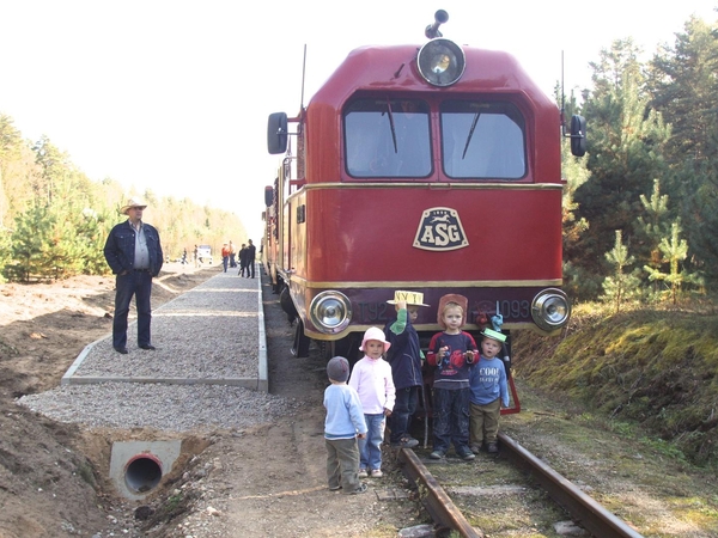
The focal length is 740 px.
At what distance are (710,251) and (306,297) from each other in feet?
16.3

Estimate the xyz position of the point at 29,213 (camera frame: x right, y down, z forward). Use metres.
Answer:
(-9.66, -1.63, 21.57)

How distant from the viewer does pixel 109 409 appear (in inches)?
287

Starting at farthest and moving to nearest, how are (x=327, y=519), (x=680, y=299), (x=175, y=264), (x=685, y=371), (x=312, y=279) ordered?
(x=175, y=264), (x=680, y=299), (x=685, y=371), (x=312, y=279), (x=327, y=519)

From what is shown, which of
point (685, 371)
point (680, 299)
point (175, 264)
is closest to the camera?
point (685, 371)

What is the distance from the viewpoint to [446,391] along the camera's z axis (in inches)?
233

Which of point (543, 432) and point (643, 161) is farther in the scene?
point (643, 161)

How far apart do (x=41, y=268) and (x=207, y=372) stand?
49.9 feet

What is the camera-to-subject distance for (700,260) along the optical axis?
8.79 meters

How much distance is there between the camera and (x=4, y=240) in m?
19.4

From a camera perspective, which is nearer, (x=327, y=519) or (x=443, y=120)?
(x=327, y=519)

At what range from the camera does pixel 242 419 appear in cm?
725

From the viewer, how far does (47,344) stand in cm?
1130

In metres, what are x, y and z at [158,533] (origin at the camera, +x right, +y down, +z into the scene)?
(-1.34, 1.77, 4.91)

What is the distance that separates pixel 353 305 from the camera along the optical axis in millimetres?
6145

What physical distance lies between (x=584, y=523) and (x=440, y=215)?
2.81m

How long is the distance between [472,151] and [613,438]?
9.73 ft

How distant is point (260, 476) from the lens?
5.57m

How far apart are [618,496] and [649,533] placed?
2.24 feet

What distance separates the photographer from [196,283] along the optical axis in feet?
108

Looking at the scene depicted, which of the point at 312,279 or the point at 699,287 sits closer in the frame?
the point at 312,279

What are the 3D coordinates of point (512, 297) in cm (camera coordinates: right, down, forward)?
(134, 24, 641)

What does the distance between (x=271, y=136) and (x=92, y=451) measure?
3171mm
